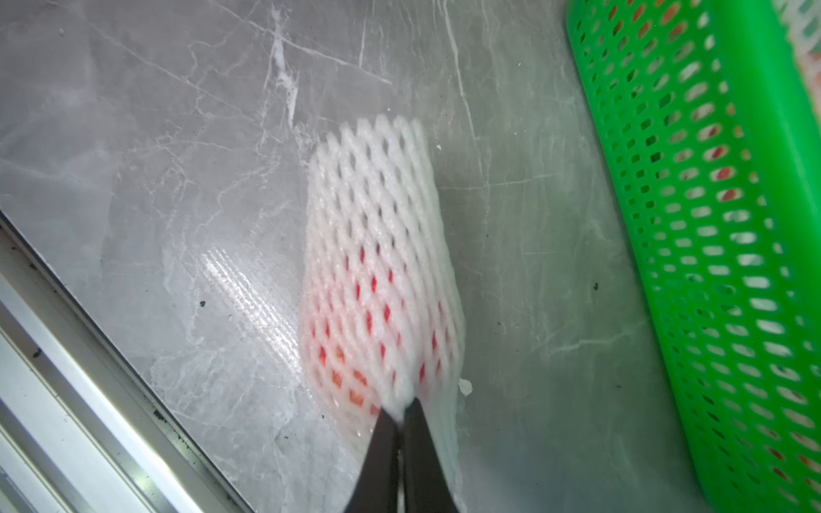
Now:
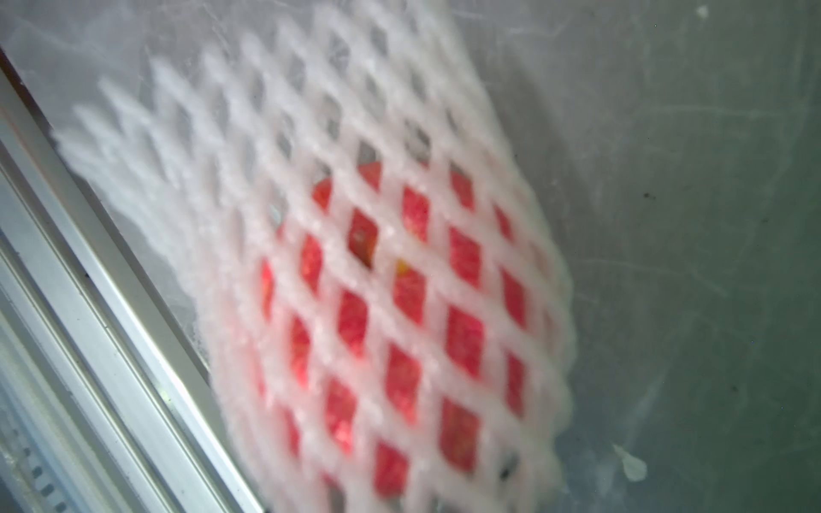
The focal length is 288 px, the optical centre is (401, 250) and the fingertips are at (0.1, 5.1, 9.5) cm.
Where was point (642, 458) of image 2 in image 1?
[468, 380]
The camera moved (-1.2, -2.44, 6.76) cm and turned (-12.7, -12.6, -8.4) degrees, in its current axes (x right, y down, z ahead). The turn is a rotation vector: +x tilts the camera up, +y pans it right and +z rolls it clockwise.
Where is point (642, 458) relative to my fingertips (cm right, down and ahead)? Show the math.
Match in image 1: (468, 380)
Lens distortion: small
Without the rotation = (468, 380) rotated by (12.7, 12.6, 8.4) degrees = (516, 328)
Shift in y = 328 − 458 = -130 px
Pixels from centre = 328 − 250 = 78 px
Depth = (focal length × move down − pixels from centre × move ahead) / shift = (288 × (-2.44) − 78 × 6.76) / (-130) = (-702.72 − 527.28) / (-130) = -1230 / (-130) = 9.5 cm
Right of the camera ≈ 7.9 cm
Down from the camera ≈ 6.4 cm
Offset = (right, down, depth) − fingertips = (7.9, 6.4, 9.5) − (0.1, 5.1, 9.5) = (7.8, 1.3, 0.0) cm
Is that point where the fingertips would close? no
